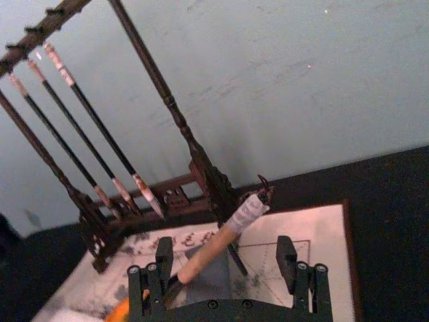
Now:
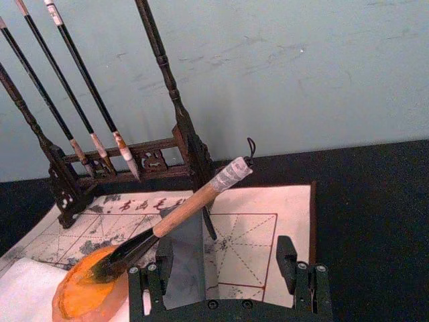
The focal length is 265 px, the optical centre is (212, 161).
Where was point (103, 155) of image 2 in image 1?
[127, 198]
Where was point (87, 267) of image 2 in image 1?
[120, 314]
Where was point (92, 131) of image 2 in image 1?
[114, 176]
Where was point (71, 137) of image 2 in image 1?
[95, 184]
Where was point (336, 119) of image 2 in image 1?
[359, 129]
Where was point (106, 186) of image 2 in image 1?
[135, 226]
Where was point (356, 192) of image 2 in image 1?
[394, 206]
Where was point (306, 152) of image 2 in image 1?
[332, 167]
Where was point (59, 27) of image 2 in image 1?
[72, 86]
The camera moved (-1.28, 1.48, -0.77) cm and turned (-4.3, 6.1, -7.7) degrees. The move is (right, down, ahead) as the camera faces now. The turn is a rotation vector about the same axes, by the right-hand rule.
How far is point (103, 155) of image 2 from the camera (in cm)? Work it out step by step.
In image 1: (127, 198)
Lens distortion: small
Corrected for the turn = (127, 198) rotated by (4.3, -6.1, 7.7) degrees = (92, 165)
Shift in x = 92 − 103 = -11 px
Pixels from centre = 92 − 212 = -120 px
Depth = (focal length × move right − pixels from centre × move ahead) ÷ shift = (265 × (-1.28) − (-120) × (-0.77)) ÷ (-11) = (-339.2 − 92.4) ÷ (-11) = -431.6 ÷ (-11) = 39.2 cm
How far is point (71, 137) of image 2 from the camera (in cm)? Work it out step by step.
In image 1: (95, 184)
Lens distortion: small
Corrected for the turn = (95, 184) rotated by (4.3, -6.1, 7.7) degrees = (59, 146)
Shift in x = 59 − 71 = -12 px
Pixels from centre = 59 − 212 = -153 px
Depth = (focal length × move right − pixels from centre × move ahead) ÷ shift = (265 × (-1.28) − (-153) × (-0.77)) ÷ (-12) = (-339.2 − 117.81) ÷ (-12) = -457.01 ÷ (-12) = 38.1 cm
